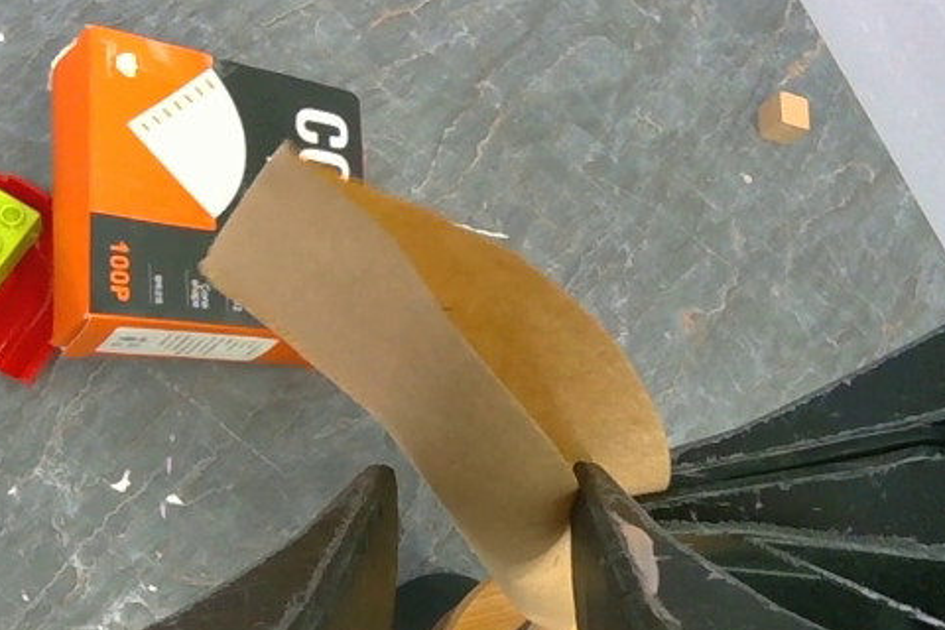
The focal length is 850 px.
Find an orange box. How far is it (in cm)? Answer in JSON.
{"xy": [174, 119], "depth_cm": 37.6}
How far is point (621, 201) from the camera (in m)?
0.56
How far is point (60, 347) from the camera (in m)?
0.37
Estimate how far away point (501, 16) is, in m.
0.55
